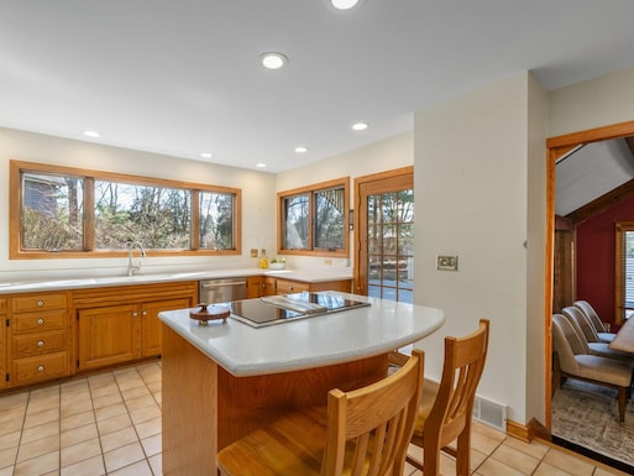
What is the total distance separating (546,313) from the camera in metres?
2.35

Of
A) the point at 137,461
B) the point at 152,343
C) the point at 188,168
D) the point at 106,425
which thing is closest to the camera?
the point at 137,461

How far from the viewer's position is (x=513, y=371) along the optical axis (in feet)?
7.20

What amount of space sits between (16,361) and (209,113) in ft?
8.66

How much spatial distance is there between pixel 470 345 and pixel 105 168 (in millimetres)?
3939

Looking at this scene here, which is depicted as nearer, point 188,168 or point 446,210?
point 446,210

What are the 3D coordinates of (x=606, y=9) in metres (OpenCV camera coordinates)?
(1.37, -1.09, 1.65)

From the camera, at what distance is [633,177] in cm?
496

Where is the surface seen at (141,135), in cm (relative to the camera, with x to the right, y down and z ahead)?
(-182, -106, 321)

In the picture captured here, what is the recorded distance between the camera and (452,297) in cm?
249

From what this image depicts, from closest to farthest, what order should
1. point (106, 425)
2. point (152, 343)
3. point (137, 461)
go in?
point (137, 461)
point (106, 425)
point (152, 343)

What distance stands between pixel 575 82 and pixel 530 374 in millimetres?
1989

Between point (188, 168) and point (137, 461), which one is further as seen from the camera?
point (188, 168)

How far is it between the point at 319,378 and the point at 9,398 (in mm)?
2857

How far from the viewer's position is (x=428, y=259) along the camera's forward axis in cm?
266

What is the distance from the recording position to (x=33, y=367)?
8.37ft

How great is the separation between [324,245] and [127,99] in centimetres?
275

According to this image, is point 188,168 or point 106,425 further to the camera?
point 188,168

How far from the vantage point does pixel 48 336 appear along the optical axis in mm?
2626

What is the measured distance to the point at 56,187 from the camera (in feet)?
10.6

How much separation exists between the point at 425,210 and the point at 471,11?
138 cm

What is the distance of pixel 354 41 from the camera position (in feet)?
5.98

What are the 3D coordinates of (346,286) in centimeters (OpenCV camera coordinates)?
(33, 57, 377)
